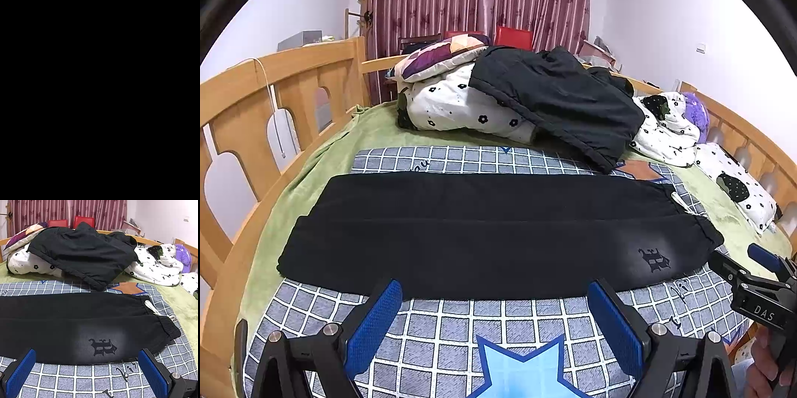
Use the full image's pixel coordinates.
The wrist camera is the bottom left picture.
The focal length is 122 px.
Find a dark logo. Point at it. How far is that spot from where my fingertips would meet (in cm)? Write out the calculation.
Where the fingertips would meet: at (88, 347), depth ≈ 12.9 cm
Dark logo: at (102, 346), depth ≈ 30.7 cm
Forward = object depth - fingertip depth = 30.7 - 12.9 = 17.8 cm
Right of the fingertips ≈ 3.8 cm
Down from the fingertips ≈ 4.8 cm
Distance = √(forward² + right² + down²) = √(17.8² + 3.8² + 4.8²) = 18.8 cm
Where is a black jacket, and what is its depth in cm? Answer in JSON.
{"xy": [82, 253], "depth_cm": 51.5}
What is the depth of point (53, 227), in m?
0.581
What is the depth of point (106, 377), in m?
0.263
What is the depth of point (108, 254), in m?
0.520
